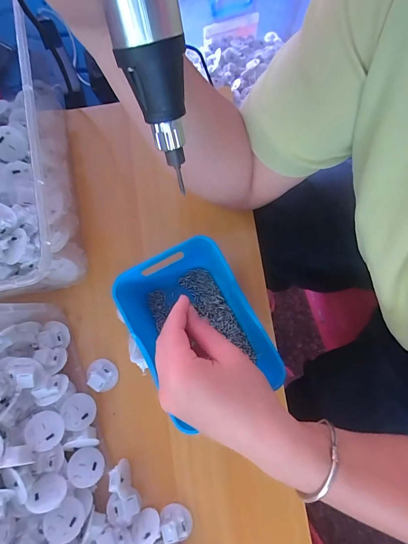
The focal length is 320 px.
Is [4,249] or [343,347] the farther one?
[343,347]

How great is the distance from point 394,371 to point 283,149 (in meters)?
0.302

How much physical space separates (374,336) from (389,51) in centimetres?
38.1

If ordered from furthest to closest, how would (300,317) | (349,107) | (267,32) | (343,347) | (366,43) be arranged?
(267,32)
(300,317)
(343,347)
(349,107)
(366,43)

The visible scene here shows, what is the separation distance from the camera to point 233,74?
0.790 metres

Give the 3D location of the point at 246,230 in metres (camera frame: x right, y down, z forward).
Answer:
(0.047, -0.045, 0.354)

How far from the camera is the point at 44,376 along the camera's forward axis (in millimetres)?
304

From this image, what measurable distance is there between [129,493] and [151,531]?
3.7cm

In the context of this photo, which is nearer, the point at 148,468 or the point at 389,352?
the point at 148,468

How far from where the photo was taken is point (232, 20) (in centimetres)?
89.9

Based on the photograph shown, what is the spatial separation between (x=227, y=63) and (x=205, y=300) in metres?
0.738

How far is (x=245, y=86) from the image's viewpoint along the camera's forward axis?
77.2 cm

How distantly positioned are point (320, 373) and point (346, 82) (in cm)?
34.8

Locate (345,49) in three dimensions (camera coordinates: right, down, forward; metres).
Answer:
(0.090, -0.142, 0.205)

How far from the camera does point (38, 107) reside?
36.9 cm

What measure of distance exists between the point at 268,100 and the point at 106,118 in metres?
0.256

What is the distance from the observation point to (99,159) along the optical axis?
1.447ft

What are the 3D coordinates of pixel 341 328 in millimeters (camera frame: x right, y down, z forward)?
(247, 102, 583)

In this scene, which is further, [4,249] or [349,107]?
[4,249]

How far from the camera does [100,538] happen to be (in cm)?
29.0

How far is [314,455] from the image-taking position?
0.707ft

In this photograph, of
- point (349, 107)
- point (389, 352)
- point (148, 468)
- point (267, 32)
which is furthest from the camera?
point (267, 32)

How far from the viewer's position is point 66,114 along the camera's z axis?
0.397 metres
